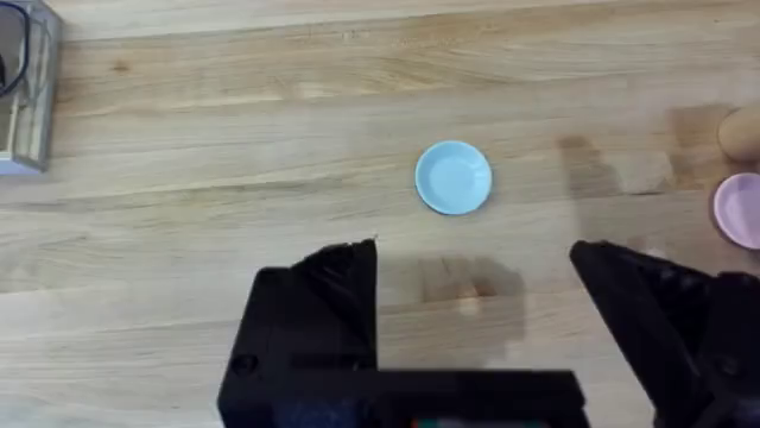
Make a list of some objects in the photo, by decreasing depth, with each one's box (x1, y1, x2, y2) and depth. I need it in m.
1. light blue plate: [416, 140, 492, 215]; 0.458 m
2. clear plastic box: [0, 0, 62, 175]; 0.457 m
3. pink plate: [712, 174, 760, 250]; 0.452 m

